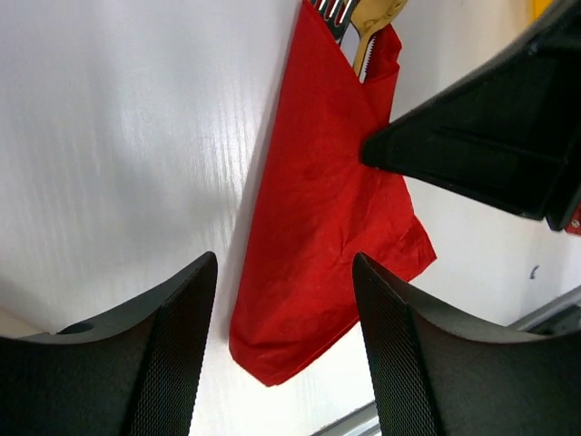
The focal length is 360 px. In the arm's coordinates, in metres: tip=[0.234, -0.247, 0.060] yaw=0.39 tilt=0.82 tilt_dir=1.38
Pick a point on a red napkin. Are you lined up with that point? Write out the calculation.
Red napkin: at (328, 208)
Where the gripper would land if lowered vertically: (238, 237)
Error right in the picture ≈ 0.035 m
Error up in the picture ≈ 0.018 m
Picture right, in the arm's axes = (cos(yaw), sin(yaw)) = (cos(0.39), sin(0.39)) = (0.925, 0.380)
Picture up, in the arm's axes = (-sin(yaw), cos(yaw)) = (-0.380, 0.925)
Move = error right × picture right + error up × picture up = 0.035 × (0.925, 0.380) + 0.018 × (-0.380, 0.925) = (0.026, 0.030) m
New position = tip + move = (0.234, -0.247) + (0.026, 0.030) = (0.260, -0.217) m
Distance to move = √(0.026² + 0.030²) = 0.040 m
Lined up (within 0.02 m)? 0.040 ≥ 0.02, so no
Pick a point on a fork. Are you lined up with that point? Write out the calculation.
Fork: at (336, 14)
Where the gripper would land if lowered vertically: (238, 237)
Error right in the picture ≈ 0.054 m
Error up in the picture ≈ 0.115 m
Picture right, in the arm's axes = (cos(yaw), sin(yaw)) = (cos(0.39), sin(0.39)) = (0.925, 0.380)
Picture up, in the arm's axes = (-sin(yaw), cos(yaw)) = (-0.380, 0.925)
Move = error right × picture right + error up × picture up = 0.054 × (0.925, 0.380) + 0.115 × (-0.380, 0.925) = (0.006, 0.127) m
New position = tip + move = (0.234, -0.247) + (0.006, 0.127) = (0.240, -0.120) m
Distance to move = √(0.006² + 0.127²) = 0.127 m
Lined up (within 0.02 m)? 0.127 ≥ 0.02, so no
